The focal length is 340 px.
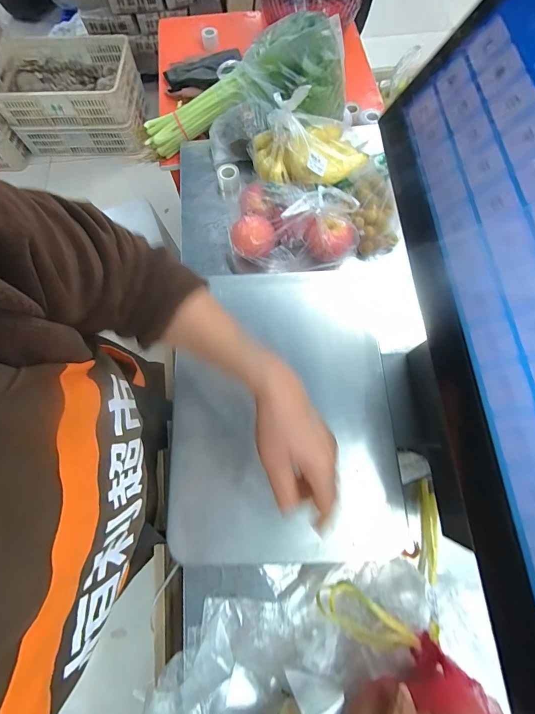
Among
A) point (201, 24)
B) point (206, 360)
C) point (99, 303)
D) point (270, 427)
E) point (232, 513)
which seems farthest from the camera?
point (201, 24)

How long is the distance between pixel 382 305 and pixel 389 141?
0.51 metres

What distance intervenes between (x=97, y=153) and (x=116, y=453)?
83.21 inches

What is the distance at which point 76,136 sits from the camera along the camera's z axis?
168.5 centimetres

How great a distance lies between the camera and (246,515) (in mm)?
458

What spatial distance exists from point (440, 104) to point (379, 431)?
1.227 feet

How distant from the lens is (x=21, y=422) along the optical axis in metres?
0.21

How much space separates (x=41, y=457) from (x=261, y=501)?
29.7 cm

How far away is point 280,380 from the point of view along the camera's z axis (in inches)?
12.53

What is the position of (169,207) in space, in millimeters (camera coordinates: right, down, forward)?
(-520, -797, 1695)

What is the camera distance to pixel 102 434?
28.3 centimetres

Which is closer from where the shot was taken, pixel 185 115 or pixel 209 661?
pixel 209 661

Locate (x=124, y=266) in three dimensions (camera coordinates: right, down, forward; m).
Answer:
(-0.125, -0.081, 0.287)

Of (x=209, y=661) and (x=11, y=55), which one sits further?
(x=11, y=55)

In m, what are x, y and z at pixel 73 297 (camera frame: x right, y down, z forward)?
(-0.133, -0.042, 0.227)

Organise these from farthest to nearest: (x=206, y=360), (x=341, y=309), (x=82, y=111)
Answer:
(x=82, y=111) > (x=341, y=309) > (x=206, y=360)

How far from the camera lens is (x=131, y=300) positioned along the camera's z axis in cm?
30.6

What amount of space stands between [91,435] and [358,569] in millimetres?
417

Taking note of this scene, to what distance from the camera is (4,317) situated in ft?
0.55

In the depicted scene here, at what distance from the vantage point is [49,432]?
23.0 cm

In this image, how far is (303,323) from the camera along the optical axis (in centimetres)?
52.7

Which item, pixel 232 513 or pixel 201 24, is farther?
pixel 201 24

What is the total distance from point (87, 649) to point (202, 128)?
84.9cm
